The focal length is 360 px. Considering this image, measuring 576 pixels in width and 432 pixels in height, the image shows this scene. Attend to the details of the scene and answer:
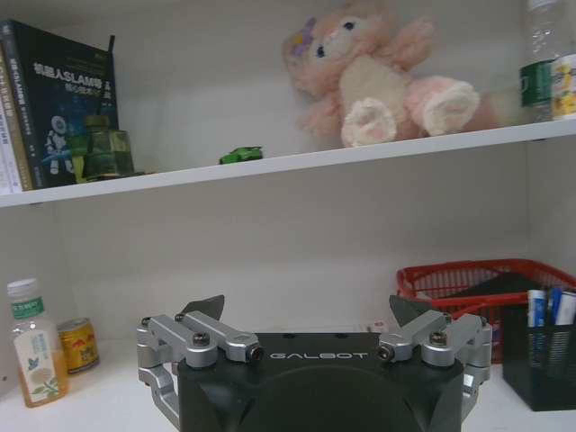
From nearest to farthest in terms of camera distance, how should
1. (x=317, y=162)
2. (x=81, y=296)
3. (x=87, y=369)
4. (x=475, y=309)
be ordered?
(x=317, y=162)
(x=475, y=309)
(x=87, y=369)
(x=81, y=296)

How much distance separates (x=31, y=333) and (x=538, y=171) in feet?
2.883

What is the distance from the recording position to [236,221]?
0.722 metres

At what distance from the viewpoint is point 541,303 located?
1.520ft

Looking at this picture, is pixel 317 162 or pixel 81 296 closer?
pixel 317 162

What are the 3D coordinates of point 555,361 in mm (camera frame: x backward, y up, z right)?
(-421, -168, 319)

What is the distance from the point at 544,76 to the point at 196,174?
492 mm

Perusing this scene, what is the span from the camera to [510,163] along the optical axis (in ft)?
2.093

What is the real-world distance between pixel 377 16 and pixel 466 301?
0.459 meters

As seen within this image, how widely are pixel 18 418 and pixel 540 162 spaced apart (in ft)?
3.084

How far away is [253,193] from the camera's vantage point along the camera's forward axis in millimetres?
709

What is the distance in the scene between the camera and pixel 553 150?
21.88 inches

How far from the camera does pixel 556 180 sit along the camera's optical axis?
0.553 metres

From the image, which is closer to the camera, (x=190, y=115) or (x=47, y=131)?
(x=47, y=131)

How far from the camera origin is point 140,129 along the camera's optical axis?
0.719 m

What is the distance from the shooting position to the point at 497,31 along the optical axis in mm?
609

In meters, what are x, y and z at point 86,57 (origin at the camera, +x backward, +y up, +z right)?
(-0.647, 0.302, -0.373)

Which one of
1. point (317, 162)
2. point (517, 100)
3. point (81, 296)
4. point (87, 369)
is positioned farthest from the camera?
point (81, 296)

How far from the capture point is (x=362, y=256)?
69.9 cm

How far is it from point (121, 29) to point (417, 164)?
63.0 cm

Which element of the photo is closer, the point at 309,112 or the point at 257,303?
the point at 309,112

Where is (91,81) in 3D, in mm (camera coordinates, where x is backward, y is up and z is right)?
(-658, 261, -370)

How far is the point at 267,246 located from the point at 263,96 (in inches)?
11.52
